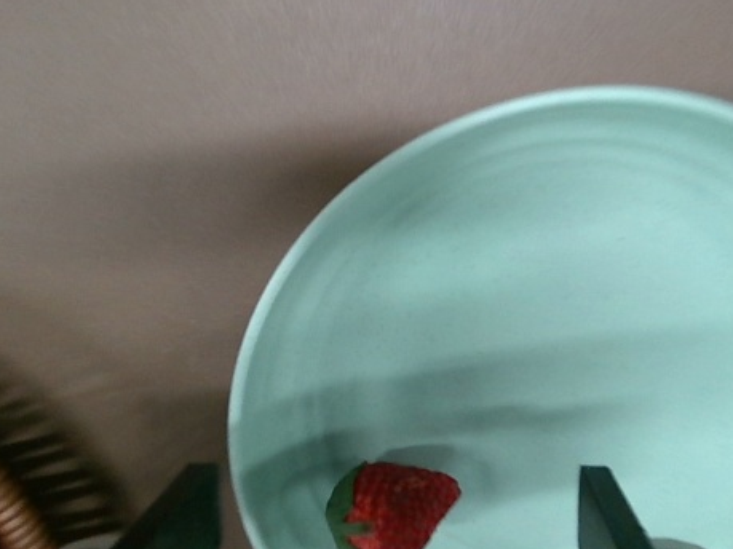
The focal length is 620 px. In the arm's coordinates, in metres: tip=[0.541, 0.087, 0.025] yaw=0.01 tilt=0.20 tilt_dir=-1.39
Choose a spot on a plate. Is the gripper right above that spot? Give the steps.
Plate: at (594, 288)
Where the gripper would land: (402, 420)
Gap right in the image ≈ 0.059 m
Gap up in the image ≈ 0.040 m
Image right, in the arm's axes = (cos(yaw), sin(yaw)) = (cos(0.01), sin(0.01)) = (1.000, 0.010)
Image up, in the arm's axes = (-sin(yaw), cos(yaw)) = (-0.010, 1.000)
Move = gap right × image right + gap up × image up = 0.059 × (1.000, 0.010) + 0.040 × (-0.010, 1.000) = (0.059, 0.041) m
Goal = tip + move = (0.541, 0.087) + (0.059, 0.041) = (0.600, 0.128) m
Length of the move = √(0.059² + 0.041²) = 0.072 m
Lined up (within 0.02 m)? 0.072 ≥ 0.02, so no
